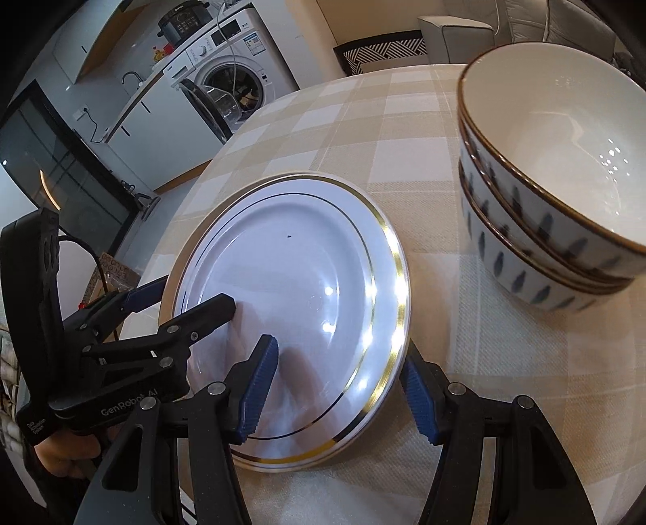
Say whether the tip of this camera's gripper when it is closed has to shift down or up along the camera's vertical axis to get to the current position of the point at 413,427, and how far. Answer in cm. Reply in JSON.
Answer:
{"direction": "down", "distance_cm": 4.0}

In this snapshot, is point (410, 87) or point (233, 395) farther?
point (410, 87)

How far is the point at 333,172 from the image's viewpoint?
0.228 meters

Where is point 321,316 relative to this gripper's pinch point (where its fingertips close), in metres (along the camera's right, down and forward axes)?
(-0.008, -0.018, -0.001)

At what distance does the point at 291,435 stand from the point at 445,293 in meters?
0.114

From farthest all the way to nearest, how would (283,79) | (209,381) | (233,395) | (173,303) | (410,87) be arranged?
(283,79) → (410,87) → (173,303) → (209,381) → (233,395)

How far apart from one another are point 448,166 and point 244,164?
28.1 centimetres

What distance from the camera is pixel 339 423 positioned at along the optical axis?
0.311 ft

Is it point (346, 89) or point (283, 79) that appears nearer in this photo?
point (346, 89)

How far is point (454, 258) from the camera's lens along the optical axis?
14.4cm

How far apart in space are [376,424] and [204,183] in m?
0.414

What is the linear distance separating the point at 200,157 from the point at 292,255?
1.822 meters

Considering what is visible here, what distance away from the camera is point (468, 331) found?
4.76 inches

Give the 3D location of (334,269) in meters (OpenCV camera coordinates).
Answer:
(0.000, -0.006, 0.131)

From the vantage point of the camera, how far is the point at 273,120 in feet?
1.277

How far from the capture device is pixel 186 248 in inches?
7.09

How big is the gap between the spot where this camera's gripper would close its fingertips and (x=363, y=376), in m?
0.032

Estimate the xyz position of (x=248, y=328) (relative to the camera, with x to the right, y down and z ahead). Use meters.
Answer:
(-0.053, 0.030, 0.144)

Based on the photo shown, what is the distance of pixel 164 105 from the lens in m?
0.982

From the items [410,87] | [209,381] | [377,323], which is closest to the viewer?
[377,323]

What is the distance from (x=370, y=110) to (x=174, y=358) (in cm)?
35.1

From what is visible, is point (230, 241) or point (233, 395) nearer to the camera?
point (233, 395)

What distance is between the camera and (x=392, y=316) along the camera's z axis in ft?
0.333

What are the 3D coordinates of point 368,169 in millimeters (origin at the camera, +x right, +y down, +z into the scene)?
(31, -101, 211)

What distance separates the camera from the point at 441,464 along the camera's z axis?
4.7cm

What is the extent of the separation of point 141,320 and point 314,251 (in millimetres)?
259

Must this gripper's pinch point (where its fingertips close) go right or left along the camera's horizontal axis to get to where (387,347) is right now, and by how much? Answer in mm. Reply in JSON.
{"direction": "right", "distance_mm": 20}
